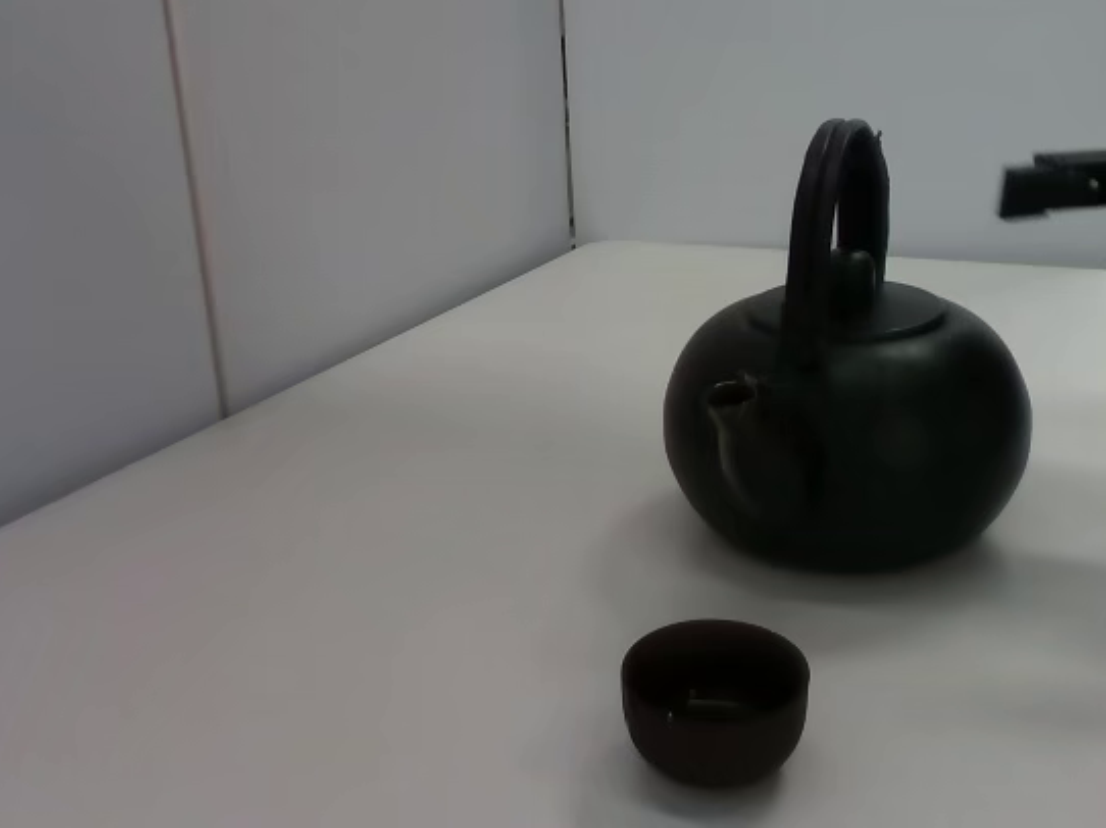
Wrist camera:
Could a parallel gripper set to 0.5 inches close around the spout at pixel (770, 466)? no
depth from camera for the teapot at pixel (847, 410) about 16.1 inches
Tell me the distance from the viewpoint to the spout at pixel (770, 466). about 15.9 inches
